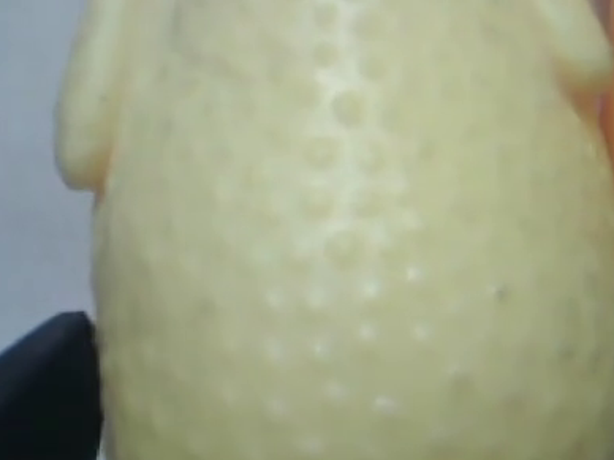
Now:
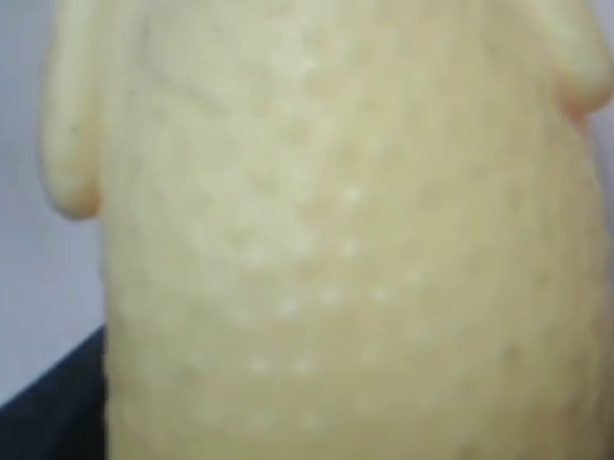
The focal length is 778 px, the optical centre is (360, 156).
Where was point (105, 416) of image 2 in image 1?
on the gripper
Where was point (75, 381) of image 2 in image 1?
on the gripper
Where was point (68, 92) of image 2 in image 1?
moved
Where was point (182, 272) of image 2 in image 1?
moved
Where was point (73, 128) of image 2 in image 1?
moved
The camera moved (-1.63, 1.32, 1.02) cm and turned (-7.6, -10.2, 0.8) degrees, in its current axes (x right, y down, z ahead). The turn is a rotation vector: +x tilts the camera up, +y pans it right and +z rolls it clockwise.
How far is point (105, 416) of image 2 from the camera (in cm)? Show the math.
Match in image 1: it moves with the camera, so can't triangulate
Estimated depth ≈ 8.7 cm
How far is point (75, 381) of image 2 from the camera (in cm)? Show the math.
Match in image 1: it moves with the camera, so can't triangulate
Estimated depth ≈ 9.4 cm
